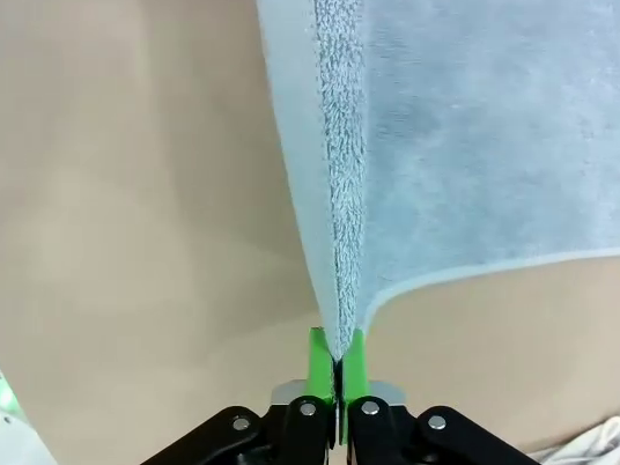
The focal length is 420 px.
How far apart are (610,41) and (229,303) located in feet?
0.872

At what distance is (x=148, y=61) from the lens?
0.564ft

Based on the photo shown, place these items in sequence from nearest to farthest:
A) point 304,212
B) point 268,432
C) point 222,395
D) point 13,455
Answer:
point 268,432 → point 304,212 → point 222,395 → point 13,455

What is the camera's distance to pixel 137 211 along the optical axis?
19.7cm

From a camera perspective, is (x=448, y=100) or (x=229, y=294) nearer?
(x=448, y=100)

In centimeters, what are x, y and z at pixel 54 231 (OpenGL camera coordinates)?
(-13.7, 0.2, -19.6)

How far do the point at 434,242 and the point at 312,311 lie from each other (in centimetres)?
7.6

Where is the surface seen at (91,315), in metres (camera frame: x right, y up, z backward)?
(-0.126, -0.046, -0.216)

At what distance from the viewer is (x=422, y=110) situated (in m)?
0.190

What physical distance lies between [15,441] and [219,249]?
0.431m

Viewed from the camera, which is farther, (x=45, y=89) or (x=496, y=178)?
(x=496, y=178)

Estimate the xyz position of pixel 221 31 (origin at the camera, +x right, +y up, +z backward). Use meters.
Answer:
(-0.040, 0.090, -0.170)

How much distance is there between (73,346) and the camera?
8.78 inches

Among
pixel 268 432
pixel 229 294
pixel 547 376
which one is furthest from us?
pixel 547 376

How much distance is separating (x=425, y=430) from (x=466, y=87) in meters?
0.160

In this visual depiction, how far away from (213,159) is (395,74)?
0.093 metres

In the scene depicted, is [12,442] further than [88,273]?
Yes

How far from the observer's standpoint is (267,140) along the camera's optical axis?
19.1cm

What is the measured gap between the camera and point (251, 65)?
17.7 centimetres

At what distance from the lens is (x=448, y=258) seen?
8.71 inches

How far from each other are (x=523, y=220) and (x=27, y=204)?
27.4cm

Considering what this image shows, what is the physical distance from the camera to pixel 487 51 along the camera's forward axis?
0.591 feet

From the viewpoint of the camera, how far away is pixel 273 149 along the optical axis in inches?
7.59
